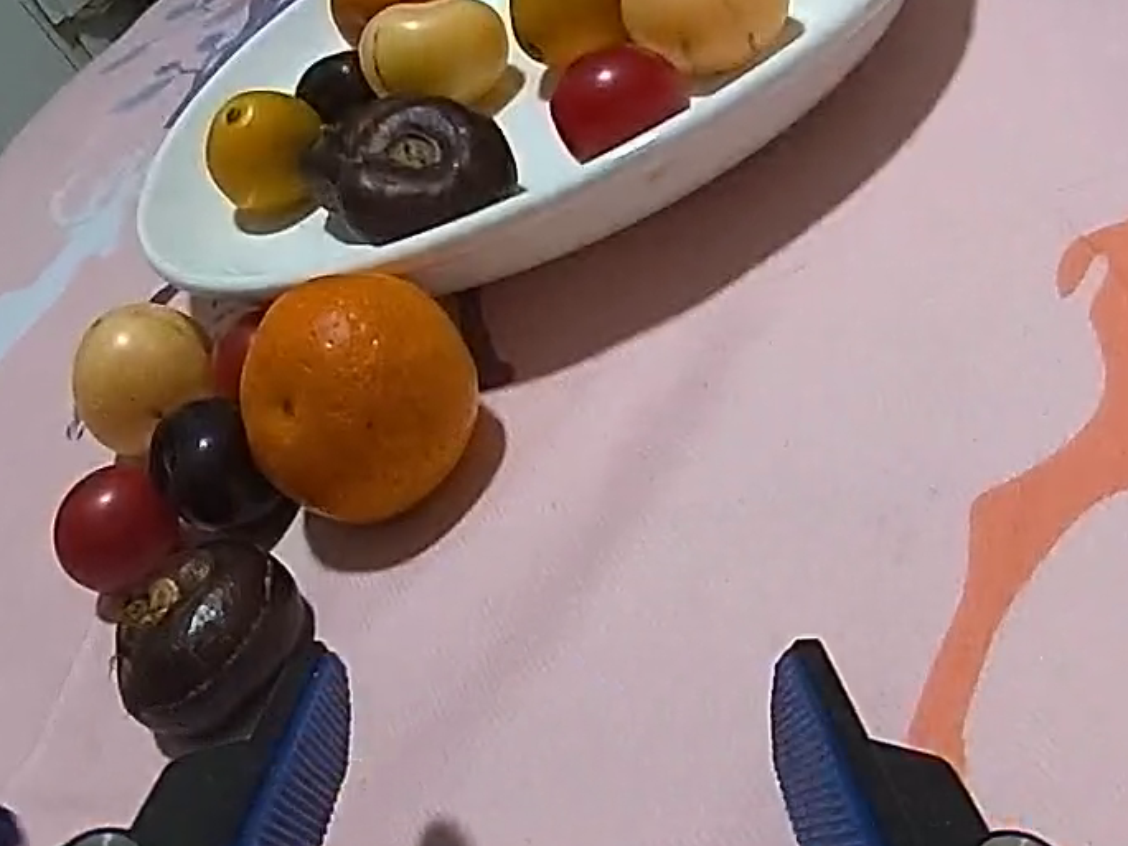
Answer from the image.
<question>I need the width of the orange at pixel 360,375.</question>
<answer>Just about 0.045 m.</answer>
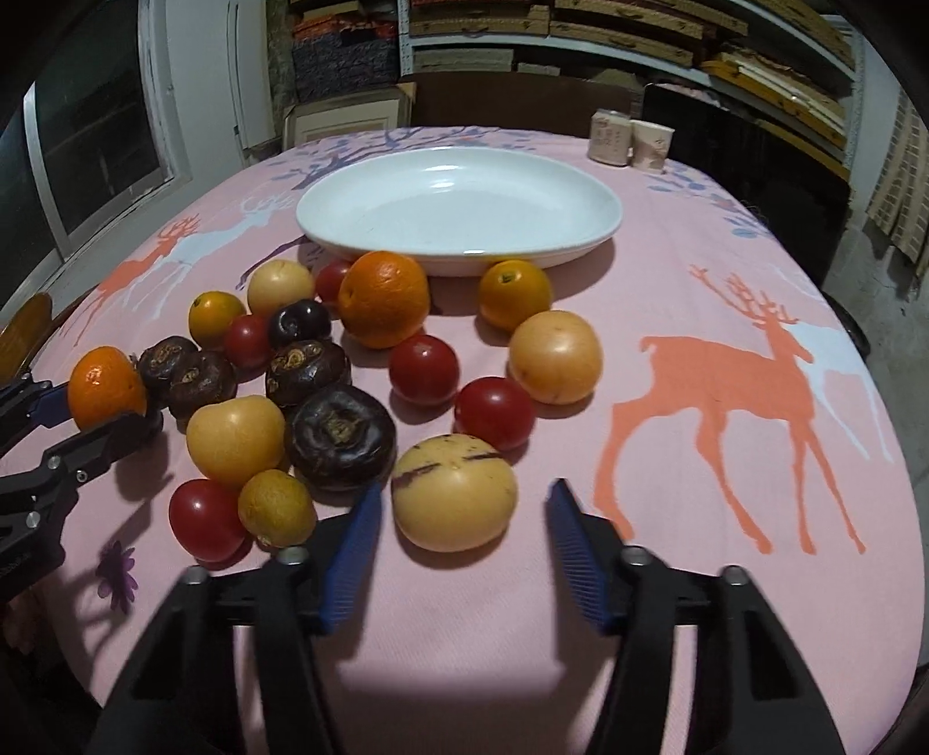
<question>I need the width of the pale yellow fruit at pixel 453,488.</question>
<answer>Just about 0.038 m.</answer>
